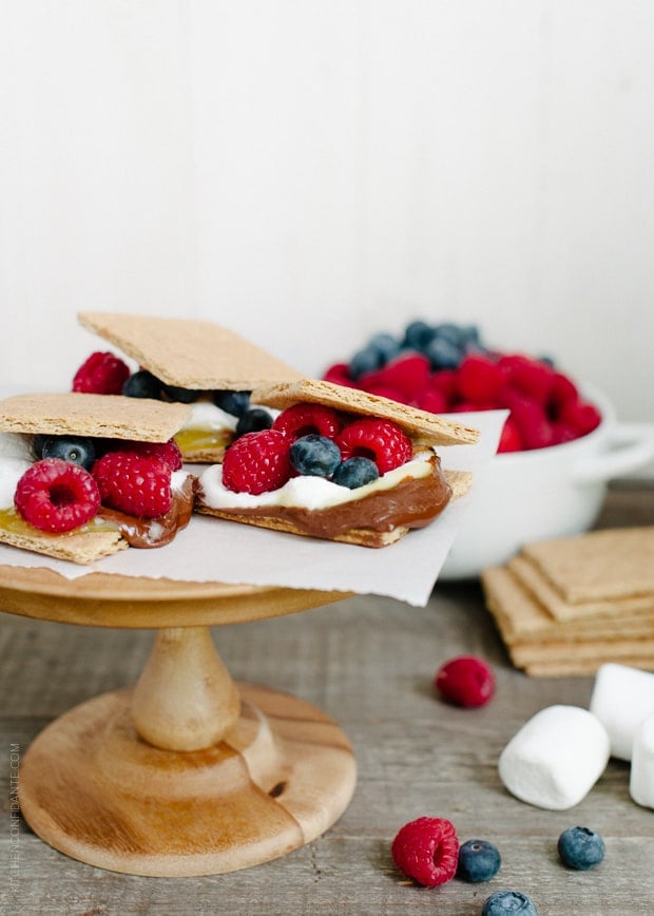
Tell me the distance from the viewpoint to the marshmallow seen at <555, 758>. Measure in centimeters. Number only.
47.6

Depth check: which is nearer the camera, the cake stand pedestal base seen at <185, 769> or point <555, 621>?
cake stand pedestal base seen at <185, 769>

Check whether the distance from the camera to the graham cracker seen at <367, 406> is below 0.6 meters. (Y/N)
Y

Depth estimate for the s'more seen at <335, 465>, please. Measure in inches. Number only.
17.0

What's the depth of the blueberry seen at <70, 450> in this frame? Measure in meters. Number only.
0.432

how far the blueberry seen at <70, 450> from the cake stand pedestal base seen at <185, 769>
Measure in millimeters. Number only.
101

